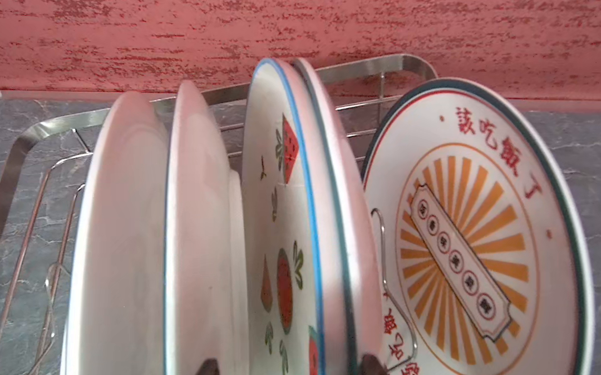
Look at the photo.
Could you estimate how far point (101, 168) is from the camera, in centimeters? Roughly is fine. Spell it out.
Twelve centimetres
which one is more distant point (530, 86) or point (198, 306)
Point (530, 86)
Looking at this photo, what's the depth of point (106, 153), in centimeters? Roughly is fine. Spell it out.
Thirteen centimetres
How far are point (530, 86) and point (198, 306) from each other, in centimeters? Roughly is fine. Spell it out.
Forty centimetres
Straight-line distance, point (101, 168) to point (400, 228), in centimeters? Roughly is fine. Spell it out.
Nineteen centimetres
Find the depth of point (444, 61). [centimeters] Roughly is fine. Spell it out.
Thirty-seven centimetres
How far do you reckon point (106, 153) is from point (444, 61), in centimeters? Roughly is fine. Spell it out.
Thirty-four centimetres
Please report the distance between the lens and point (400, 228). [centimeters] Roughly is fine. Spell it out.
Twenty-six centimetres
